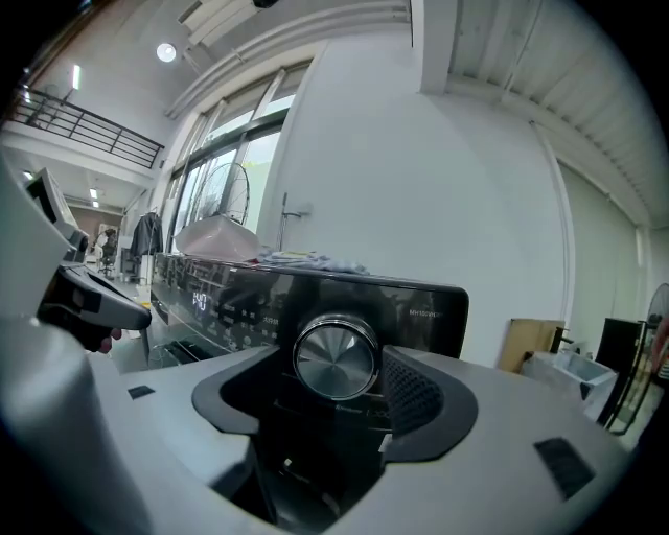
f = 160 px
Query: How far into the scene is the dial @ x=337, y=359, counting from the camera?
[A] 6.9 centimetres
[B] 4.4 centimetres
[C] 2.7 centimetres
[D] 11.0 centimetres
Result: D
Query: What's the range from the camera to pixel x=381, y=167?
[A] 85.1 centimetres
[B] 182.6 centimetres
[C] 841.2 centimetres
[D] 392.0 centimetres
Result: A
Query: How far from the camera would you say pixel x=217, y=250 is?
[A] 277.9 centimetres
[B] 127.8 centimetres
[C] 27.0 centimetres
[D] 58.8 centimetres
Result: C
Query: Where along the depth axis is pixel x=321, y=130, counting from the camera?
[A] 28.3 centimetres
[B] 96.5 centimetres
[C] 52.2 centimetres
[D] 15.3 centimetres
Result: B
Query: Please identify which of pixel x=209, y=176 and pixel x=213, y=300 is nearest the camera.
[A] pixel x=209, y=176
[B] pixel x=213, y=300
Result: B
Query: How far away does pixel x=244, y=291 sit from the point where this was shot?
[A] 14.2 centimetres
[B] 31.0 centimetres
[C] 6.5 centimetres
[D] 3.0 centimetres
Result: A
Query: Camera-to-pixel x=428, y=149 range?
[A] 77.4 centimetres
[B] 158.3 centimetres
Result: A
